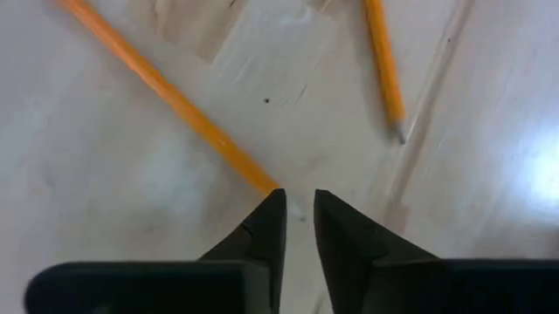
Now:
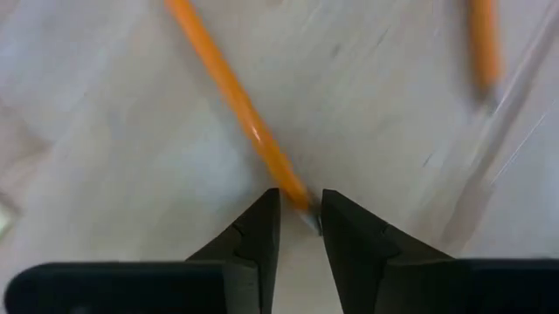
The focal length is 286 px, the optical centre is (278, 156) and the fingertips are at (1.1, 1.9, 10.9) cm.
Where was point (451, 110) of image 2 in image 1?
[369, 147]
